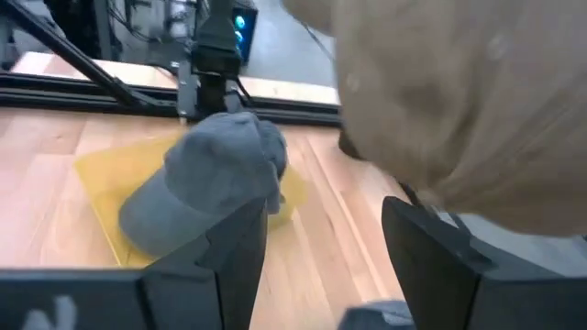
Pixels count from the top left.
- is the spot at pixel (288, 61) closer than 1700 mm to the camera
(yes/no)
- no
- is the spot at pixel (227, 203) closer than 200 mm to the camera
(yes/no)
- no
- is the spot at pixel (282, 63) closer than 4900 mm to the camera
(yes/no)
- yes
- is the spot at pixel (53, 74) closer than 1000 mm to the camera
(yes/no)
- yes
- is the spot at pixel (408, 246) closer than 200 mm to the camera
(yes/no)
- yes
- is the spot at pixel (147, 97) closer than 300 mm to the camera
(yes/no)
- no
